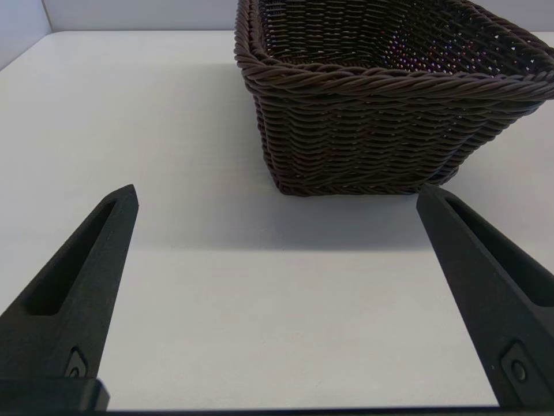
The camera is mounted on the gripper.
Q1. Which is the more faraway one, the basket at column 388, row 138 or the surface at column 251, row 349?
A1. the basket at column 388, row 138

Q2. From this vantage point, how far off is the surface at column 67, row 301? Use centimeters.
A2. about 7.1 centimeters

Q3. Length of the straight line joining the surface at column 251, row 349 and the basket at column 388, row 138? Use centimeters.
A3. about 15.1 centimeters

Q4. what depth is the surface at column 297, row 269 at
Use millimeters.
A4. about 233 millimeters

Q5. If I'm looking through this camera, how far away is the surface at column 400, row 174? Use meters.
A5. about 0.272 meters

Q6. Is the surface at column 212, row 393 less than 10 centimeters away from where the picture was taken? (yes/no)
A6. no

